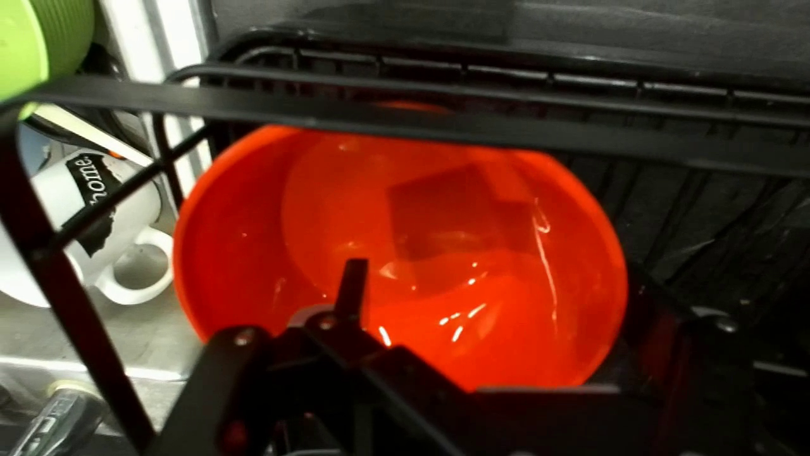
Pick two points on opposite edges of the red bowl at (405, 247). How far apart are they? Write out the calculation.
True span ≈ 13.2 cm
Opposite edges: (174, 238), (626, 283)
Span in pixels = √((626 - 174)² + (283 - 238)²) = 454 px
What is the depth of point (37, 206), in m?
0.103
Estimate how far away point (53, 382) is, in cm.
36.7
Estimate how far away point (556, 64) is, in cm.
14.7
